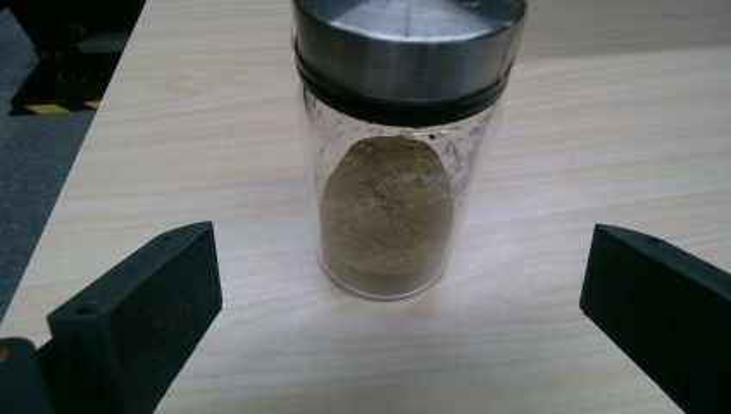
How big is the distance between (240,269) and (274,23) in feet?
0.968

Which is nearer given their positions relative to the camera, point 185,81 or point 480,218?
point 480,218

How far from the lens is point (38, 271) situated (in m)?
0.203

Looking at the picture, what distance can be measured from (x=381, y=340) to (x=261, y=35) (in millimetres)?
323

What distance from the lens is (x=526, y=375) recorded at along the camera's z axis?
16.9 cm

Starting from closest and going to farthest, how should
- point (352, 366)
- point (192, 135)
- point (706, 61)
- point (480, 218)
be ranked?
point (352, 366), point (480, 218), point (192, 135), point (706, 61)

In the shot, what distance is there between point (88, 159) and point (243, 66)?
0.145 meters

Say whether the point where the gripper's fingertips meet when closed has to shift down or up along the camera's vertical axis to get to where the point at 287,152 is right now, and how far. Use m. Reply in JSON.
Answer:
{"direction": "up", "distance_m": 0.046}

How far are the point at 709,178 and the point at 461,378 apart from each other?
21.4 cm

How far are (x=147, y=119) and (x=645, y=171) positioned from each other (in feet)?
1.165

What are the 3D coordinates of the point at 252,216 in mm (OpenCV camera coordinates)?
(-69, 5, 229)

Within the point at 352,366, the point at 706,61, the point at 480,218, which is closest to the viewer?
the point at 352,366

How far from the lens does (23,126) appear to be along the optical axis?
1.040 m

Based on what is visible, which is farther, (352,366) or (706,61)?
(706,61)

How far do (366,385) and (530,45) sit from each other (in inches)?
13.43

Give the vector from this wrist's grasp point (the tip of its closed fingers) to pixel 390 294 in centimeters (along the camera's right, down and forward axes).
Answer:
(0.3, 3.6, 7.5)

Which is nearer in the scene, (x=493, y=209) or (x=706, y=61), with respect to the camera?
(x=493, y=209)

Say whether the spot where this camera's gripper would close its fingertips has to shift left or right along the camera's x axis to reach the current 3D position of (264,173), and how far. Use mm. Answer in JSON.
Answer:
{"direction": "left", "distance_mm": 78}

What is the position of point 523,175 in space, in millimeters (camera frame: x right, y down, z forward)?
(103, -21, 244)

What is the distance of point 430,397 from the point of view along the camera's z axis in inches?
6.44

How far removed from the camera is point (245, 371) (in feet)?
0.558

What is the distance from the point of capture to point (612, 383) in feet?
0.542

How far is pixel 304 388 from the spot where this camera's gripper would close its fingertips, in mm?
97

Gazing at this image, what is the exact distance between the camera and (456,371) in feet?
0.559

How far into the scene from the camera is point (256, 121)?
28.5cm

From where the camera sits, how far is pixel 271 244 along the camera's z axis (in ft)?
0.711

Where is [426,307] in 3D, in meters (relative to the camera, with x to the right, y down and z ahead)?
(0.031, 0.051, 0.190)
